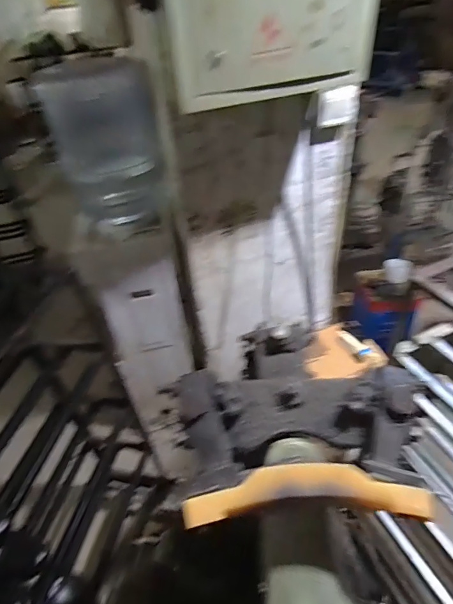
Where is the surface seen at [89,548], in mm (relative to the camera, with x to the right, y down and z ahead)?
(-467, 837, 1290)

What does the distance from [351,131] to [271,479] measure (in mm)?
1021

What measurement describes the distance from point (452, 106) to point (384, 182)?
0.558 meters

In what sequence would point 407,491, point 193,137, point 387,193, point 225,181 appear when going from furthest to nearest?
point 387,193 > point 225,181 > point 193,137 > point 407,491

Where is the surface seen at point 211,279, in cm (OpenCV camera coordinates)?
(-4.7, -7.0, 120.3)

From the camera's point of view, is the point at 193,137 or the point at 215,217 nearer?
the point at 193,137

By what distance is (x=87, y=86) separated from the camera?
922 millimetres

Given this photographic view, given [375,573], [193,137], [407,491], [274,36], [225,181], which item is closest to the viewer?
[407,491]

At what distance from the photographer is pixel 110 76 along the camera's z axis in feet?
3.035

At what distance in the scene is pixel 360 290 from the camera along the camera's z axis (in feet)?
5.981

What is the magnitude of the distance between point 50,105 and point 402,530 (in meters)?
1.524

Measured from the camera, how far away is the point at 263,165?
1.008 m

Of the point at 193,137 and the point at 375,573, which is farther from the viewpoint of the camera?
the point at 375,573

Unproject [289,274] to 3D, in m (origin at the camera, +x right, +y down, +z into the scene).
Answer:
(0.216, -0.095, 1.303)

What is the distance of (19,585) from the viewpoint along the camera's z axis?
2.483 ft

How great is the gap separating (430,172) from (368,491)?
7.027 feet

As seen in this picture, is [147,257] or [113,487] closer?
[147,257]

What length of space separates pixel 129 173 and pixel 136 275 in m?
0.299

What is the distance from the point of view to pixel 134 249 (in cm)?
115.8

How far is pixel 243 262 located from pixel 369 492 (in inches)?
34.58

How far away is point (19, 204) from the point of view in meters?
2.566

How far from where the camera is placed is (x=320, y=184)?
3.609ft

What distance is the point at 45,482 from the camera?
0.902 meters
